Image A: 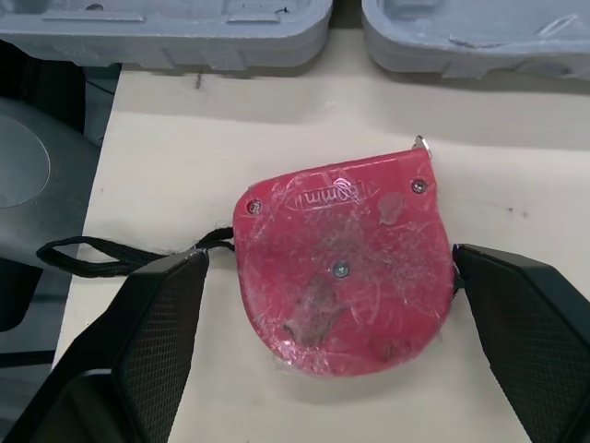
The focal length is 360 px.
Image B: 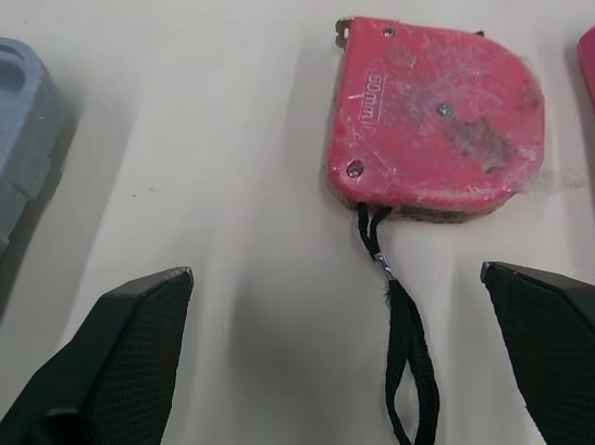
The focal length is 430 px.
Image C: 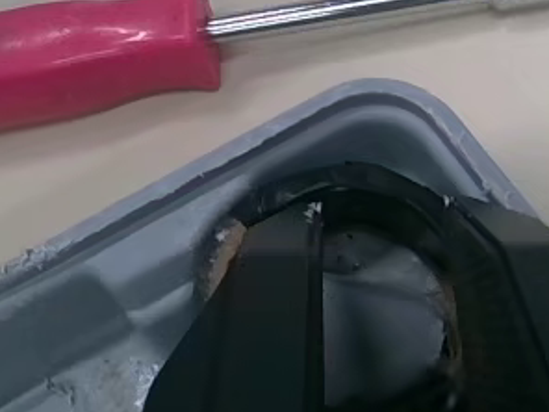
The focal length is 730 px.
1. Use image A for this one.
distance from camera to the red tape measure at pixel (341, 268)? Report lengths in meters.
0.094 meters
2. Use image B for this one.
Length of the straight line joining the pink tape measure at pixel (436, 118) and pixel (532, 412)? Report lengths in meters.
0.077 meters
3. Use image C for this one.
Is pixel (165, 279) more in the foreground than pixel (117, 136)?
yes
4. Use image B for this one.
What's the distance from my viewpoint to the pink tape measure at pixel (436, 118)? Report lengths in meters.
0.120 meters
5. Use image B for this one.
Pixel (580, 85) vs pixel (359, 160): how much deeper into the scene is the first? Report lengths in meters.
0.025 meters
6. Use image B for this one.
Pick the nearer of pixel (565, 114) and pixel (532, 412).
pixel (532, 412)
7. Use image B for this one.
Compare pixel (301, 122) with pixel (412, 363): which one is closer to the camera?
pixel (412, 363)
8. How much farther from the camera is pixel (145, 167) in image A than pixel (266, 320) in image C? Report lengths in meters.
0.052 meters
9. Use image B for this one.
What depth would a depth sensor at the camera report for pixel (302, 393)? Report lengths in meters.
0.109 meters
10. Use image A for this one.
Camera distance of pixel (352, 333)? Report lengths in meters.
0.091 meters
